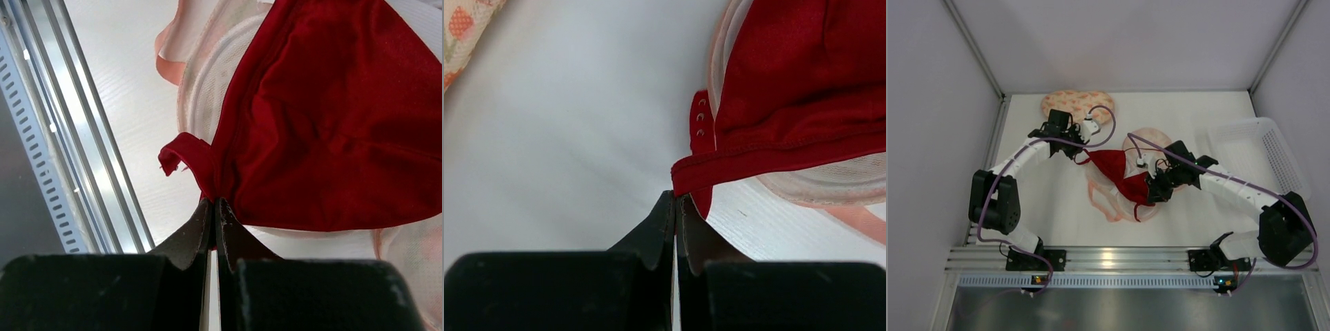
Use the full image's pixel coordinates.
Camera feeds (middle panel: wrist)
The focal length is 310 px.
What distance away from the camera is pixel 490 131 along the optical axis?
26.1 centimetres

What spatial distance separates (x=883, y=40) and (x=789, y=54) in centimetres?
5.4

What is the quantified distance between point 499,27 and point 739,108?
19.5cm

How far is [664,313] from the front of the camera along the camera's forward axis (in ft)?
0.207

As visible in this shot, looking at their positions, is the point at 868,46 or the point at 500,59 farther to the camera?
the point at 500,59

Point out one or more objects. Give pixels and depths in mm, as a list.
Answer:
- bra (813, 73): 188 mm

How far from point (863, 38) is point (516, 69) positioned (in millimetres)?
245

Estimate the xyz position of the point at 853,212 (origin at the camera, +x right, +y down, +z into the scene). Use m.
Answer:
(0.130, 0.032, 0.208)

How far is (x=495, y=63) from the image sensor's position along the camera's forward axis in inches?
9.74

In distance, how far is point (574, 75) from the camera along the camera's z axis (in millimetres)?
236

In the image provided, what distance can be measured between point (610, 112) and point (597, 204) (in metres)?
0.076

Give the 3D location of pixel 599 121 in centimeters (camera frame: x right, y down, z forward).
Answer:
(-5.0, -3.4, 24.0)

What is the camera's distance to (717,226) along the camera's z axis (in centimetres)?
24.1

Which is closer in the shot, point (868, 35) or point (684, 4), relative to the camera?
point (868, 35)

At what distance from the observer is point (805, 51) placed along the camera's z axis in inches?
7.33

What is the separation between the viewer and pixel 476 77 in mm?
253

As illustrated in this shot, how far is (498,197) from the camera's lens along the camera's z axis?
0.275m

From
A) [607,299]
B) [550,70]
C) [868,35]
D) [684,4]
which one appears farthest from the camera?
[550,70]
